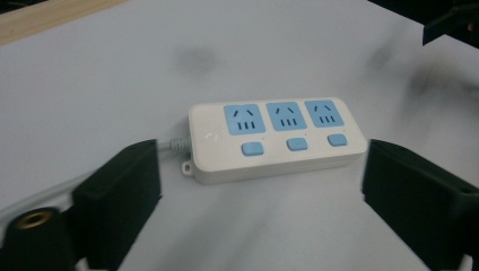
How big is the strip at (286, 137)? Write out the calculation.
Physical span: about 16.3 cm
Opposite edges: (191, 144), (361, 132)
Span in the image = sqrt((361 - 191)^2 + (144 - 132)^2) = 170 px
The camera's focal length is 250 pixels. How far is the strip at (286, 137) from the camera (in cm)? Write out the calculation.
Depth = focal length * physical span / span in the image = 250 * 16.3 / 170 = 24.0 cm
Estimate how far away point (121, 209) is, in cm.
6.8
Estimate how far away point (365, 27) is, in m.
0.419
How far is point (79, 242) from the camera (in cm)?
6.1
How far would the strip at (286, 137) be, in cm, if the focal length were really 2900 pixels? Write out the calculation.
Depth = focal length * physical span / span in the image = 2900 * 16.3 / 170 = 278.1 cm
